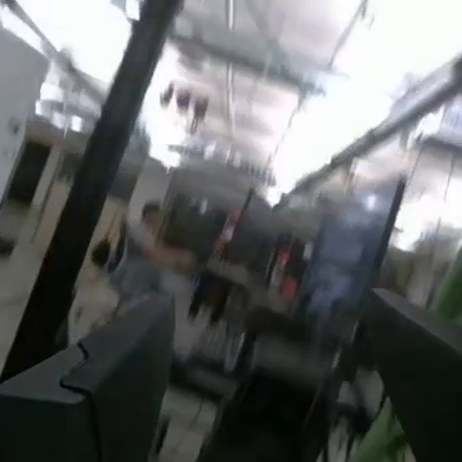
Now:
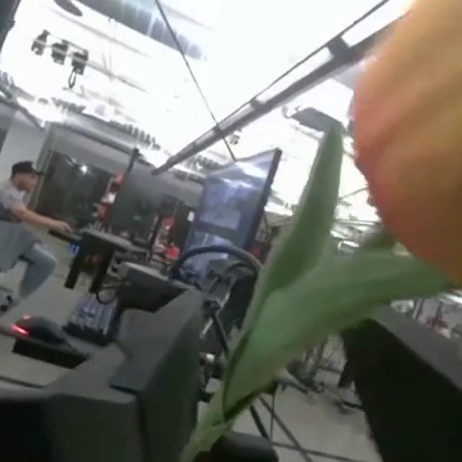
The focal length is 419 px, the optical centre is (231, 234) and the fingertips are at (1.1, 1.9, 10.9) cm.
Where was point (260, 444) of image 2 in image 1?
out of view
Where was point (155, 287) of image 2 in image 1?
[279, 320]
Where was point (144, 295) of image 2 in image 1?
[275, 327]
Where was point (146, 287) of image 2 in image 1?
[276, 320]
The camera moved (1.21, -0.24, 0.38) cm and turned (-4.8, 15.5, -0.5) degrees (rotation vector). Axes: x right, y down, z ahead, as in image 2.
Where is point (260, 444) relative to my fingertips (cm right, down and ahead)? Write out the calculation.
Match in image 1: out of view, so can't triangulate
Depth by eye ≈ 26.3 cm
Right of the camera = (x - centre x) × depth / focal length = (260 - 231) × 26.3 / 419 = 1.8 cm
Down from the camera = (y - centre y) × depth / focal length = (444 - 234) × 26.3 / 419 = 13.2 cm
Offset = (right, down, depth) - fingertips = (1.8, 13.2, 26.3) - (1.1, 1.9, 10.9) = (0.7, 11.3, 15.4) cm
If I closed now, would that point be between the fingertips? no
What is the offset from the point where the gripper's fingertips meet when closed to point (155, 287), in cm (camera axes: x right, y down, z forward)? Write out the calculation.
Match in image 1: (279, 320)
Lens distortion: small
With the camera's turn undone = (279, 320) rotated by (4.8, -15.5, 0.5) degrees = (164, 284)
Parallax in x = 164 - 155 = 9 px, too small to triangulate
Depth by eye ≈ 32.0 cm
Right of the camera = (x - centre x) × depth / focal length = (155 - 231) × 32.0 / 419 = -5.8 cm
Down from the camera = (y - centre y) × depth / focal length = (287 - 234) × 32.0 / 419 = 4.0 cm
Offset = (right, down, depth) - fingertips = (-5.8, 4.0, 32.0) - (1.1, 1.9, 10.9) = (-6.9, 2.1, 21.1) cm
If I closed now, would that point be between the fingertips? no
